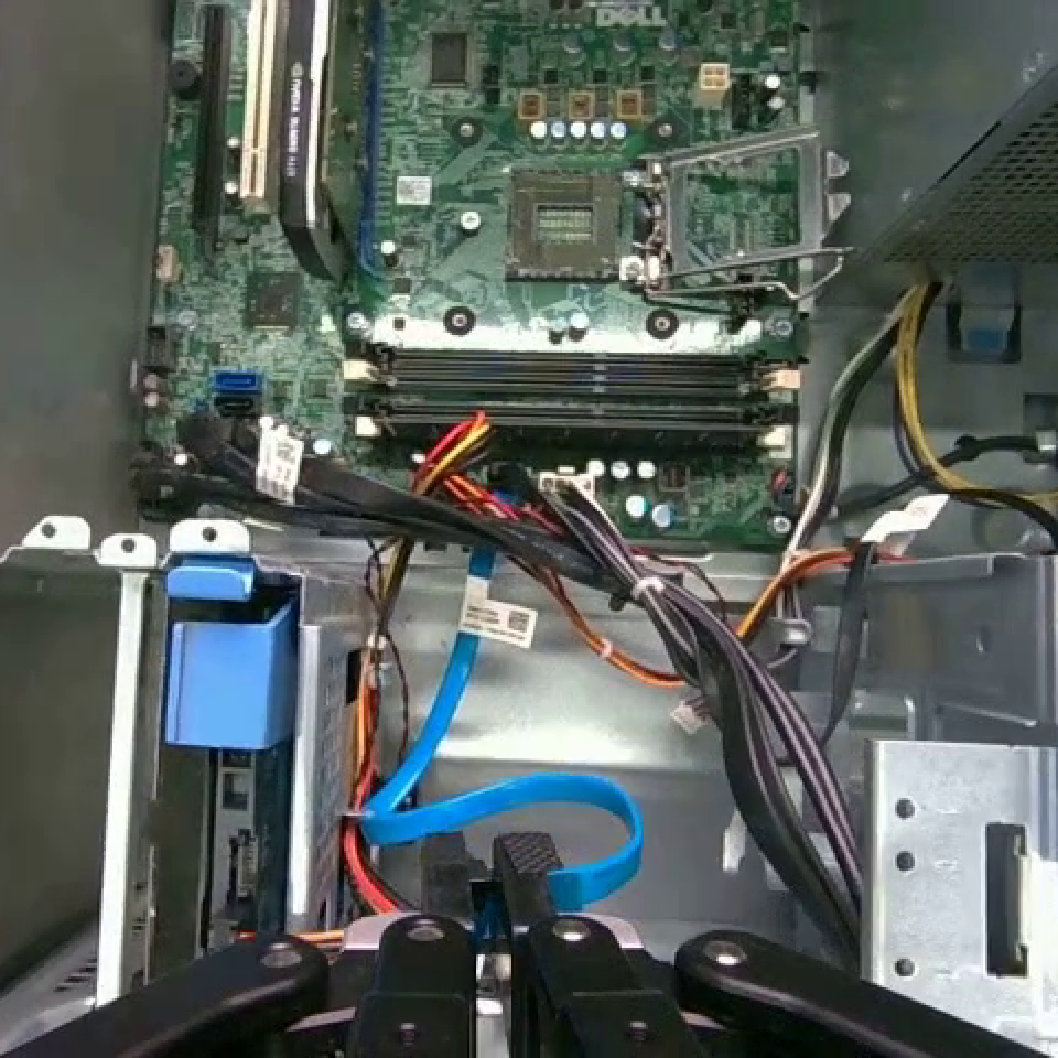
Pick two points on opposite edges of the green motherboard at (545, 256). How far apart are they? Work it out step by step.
Physical span ≈ 24.5 cm
Endpoints: (160, 221), (810, 280)
Apparent span = √((810 − 160)² + (280 − 221)²) = 653 px
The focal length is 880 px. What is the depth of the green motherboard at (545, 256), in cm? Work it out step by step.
Depth = focal length × physical span / apparent span = 880 × 24.5 / 653 = 33.0 cm
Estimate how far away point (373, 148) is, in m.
0.330
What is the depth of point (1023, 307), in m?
0.319
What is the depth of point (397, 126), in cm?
33.7
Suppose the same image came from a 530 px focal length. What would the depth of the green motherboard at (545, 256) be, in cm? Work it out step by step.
Depth = focal length × physical span / apparent span = 530 × 24.5 / 653 = 19.9 cm
